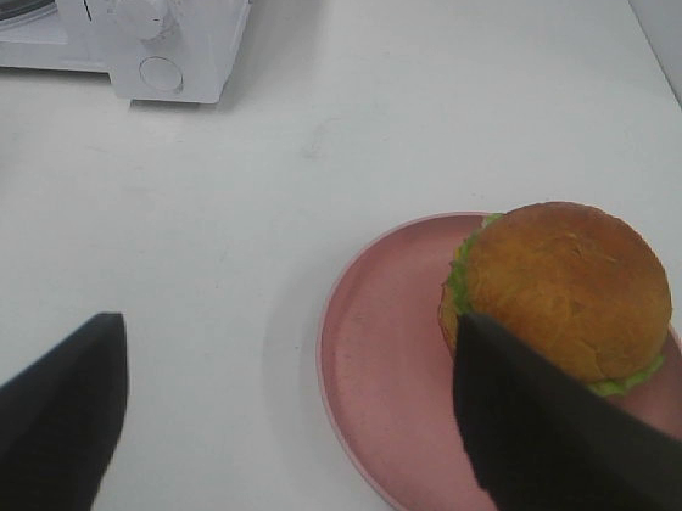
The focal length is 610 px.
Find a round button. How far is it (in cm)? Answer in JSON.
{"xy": [161, 73], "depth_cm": 51.3}
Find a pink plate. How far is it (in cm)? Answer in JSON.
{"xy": [385, 360], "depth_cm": 37.1}
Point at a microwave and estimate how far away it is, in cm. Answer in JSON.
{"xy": [144, 6], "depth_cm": 44.6}
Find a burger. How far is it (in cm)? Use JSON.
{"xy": [562, 271], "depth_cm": 30.7}
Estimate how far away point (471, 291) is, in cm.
33.7
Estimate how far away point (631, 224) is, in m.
0.448
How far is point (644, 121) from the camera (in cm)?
52.3
